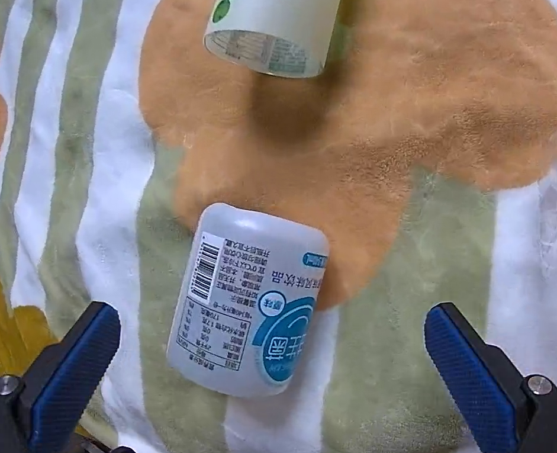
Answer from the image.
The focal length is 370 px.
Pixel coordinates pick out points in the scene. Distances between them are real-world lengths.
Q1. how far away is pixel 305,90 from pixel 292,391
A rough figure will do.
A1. 0.16m.

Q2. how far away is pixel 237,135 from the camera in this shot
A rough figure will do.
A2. 0.21m.

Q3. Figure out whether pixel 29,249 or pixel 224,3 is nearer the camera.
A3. Pixel 224,3.

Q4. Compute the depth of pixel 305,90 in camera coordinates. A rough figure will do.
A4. 0.18m.

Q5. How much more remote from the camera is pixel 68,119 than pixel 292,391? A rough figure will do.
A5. 0.11m.

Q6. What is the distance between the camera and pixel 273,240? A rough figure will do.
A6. 0.14m.

